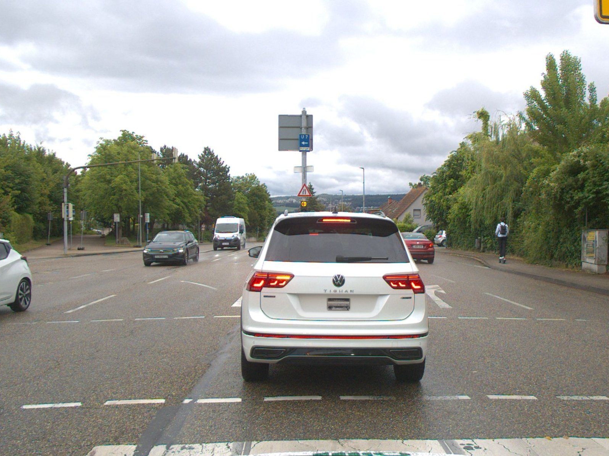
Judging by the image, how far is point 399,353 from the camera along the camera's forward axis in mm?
5181

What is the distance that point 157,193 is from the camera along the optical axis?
6555 centimetres

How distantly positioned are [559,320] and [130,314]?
302 inches

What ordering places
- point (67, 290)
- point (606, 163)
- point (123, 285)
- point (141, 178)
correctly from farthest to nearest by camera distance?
point (141, 178)
point (606, 163)
point (123, 285)
point (67, 290)

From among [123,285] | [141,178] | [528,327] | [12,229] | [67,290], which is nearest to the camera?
[528,327]

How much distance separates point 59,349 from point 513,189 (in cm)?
2698

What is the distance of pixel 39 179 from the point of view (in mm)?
54825

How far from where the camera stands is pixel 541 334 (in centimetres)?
900

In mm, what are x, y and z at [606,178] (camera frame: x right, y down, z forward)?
(9664, -1511, 19308)

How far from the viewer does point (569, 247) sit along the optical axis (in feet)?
74.8

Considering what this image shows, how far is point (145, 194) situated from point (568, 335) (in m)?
58.7

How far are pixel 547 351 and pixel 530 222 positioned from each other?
862 inches

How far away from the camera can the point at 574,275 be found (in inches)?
764

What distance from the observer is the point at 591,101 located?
2342 centimetres

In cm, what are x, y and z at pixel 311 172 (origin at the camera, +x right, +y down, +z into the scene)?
(43, -304, 3547)

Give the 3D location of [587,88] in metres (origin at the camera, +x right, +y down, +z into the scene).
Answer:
(10.75, -5.05, 22.86)

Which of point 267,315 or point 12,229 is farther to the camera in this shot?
point 12,229

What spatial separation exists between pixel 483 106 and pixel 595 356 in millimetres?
34864

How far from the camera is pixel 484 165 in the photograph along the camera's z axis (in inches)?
1290

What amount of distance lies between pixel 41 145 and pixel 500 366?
6920 centimetres

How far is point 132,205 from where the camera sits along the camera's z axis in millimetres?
59909

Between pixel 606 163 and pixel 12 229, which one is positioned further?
pixel 12 229

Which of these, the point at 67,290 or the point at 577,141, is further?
the point at 577,141
